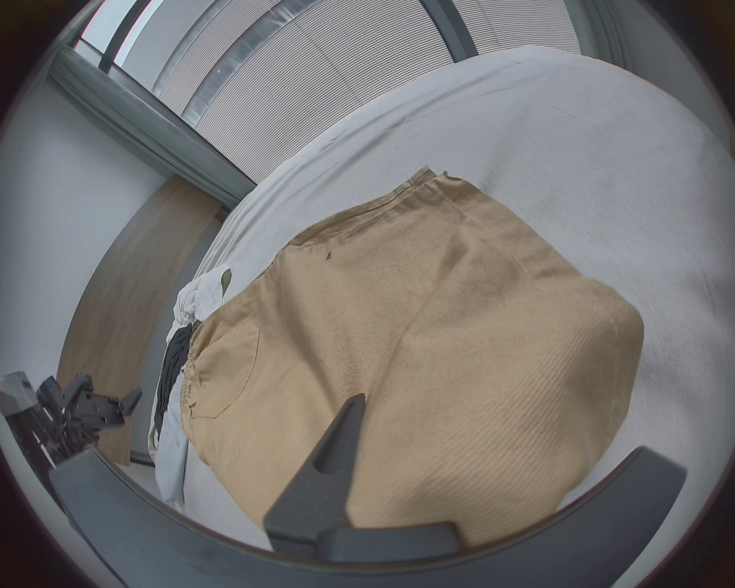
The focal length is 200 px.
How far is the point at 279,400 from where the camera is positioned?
15.5 cm

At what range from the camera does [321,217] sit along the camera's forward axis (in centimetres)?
26.1

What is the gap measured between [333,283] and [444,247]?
0.098 meters

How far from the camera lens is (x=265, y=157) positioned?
0.938 m

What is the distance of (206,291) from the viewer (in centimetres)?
40.5

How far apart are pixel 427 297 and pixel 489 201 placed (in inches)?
3.79

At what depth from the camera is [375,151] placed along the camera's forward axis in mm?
277

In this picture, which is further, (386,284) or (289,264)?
(289,264)

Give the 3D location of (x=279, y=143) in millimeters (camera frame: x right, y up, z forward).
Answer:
(-482, 840, 881)

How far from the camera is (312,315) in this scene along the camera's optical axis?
0.547ft

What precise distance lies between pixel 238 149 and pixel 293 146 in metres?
0.341

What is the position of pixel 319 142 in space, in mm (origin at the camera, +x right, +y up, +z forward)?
(-175, 568, 621)

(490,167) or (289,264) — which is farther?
(289,264)

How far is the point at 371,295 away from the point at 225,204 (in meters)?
1.424

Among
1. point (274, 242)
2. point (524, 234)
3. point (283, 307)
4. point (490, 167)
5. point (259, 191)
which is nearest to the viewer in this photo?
point (524, 234)

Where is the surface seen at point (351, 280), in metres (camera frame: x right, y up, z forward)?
(-0.013, 0.012, 0.169)

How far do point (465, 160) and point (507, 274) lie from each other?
0.130 metres

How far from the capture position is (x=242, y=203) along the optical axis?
0.948 metres

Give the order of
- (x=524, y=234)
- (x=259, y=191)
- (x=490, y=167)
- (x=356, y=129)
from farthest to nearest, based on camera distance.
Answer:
(x=259, y=191), (x=356, y=129), (x=490, y=167), (x=524, y=234)

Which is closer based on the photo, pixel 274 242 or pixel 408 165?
pixel 408 165

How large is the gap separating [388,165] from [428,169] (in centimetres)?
7.2

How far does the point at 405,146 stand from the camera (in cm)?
23.5

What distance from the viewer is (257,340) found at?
0.211 metres
